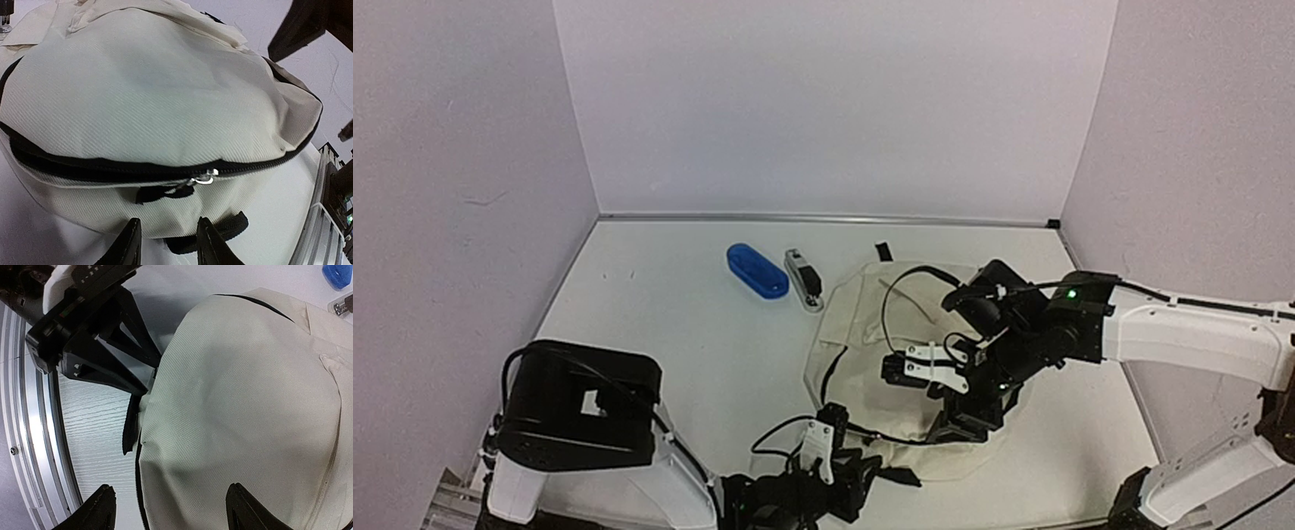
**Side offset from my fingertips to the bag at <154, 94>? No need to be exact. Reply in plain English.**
In the left-right direction, the bag at <154, 94> is displaced from the claw by 7 mm to the left.

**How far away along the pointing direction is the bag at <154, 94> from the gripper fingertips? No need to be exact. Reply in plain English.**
For the fingertips to be even with the bag at <154, 94>, the arm must advance 6 mm.

